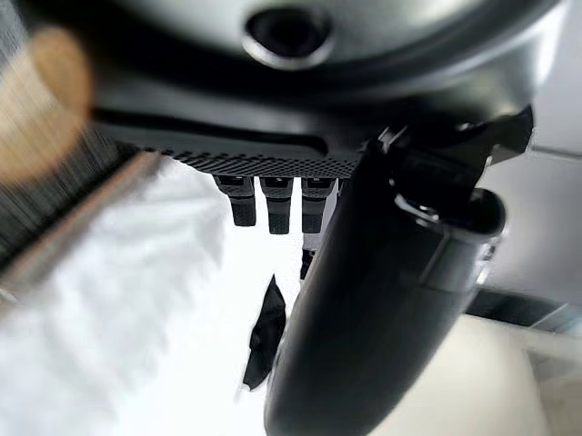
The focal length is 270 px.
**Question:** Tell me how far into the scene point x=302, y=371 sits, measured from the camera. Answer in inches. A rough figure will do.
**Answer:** Approximately 3 inches

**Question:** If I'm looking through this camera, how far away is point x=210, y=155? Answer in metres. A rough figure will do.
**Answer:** Approximately 0.07 metres

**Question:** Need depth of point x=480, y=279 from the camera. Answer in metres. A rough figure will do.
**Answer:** Approximately 0.05 metres

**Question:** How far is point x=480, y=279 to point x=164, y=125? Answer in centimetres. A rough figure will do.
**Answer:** Approximately 7 centimetres

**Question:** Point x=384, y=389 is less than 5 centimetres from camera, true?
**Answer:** Nope

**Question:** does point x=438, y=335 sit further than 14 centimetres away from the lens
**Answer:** Nope

